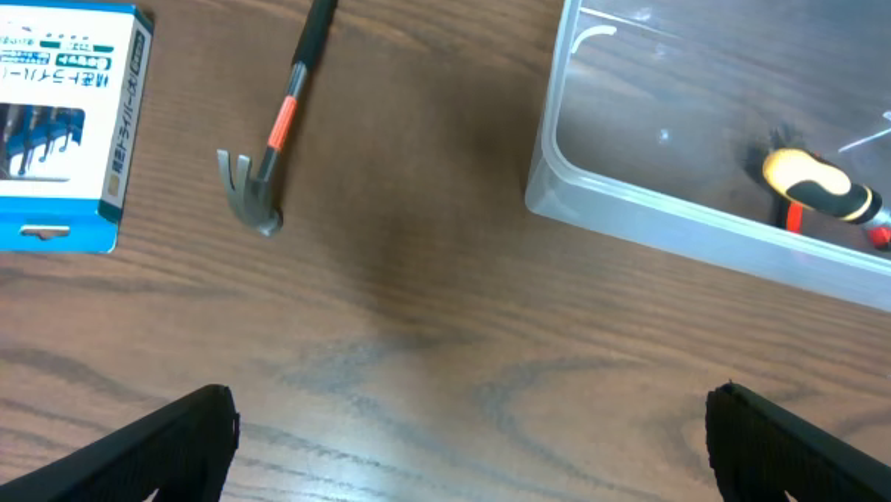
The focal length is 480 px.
Straight-line distance, gripper fingertips to the container at column 710, row 58? (in inches) Just the number. 13.9
From the fingertips, how would one move along the gripper's axes to arrive at the blue-and-white box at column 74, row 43? (in inches) Just the number. Count left and up and forward as positive. 9.2, 2.0, 9.0
